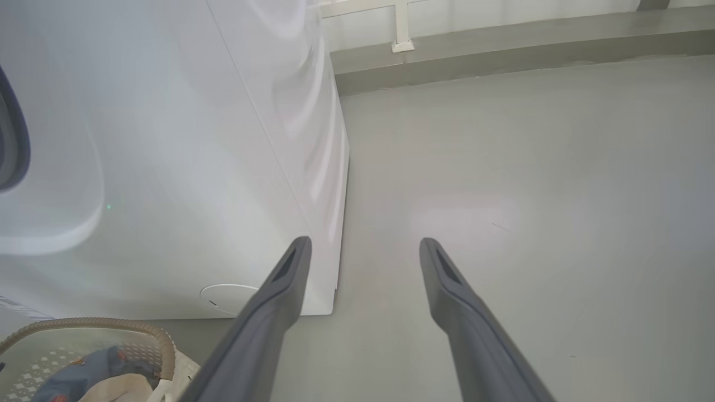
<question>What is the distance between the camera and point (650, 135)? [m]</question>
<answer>0.510 m</answer>
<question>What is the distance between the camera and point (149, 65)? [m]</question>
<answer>0.128 m</answer>
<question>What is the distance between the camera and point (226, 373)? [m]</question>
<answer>0.052 m</answer>
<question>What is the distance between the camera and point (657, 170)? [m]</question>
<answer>0.450 m</answer>
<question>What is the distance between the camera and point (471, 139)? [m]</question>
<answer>0.599 m</answer>
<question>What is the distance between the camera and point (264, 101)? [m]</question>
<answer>0.208 m</answer>
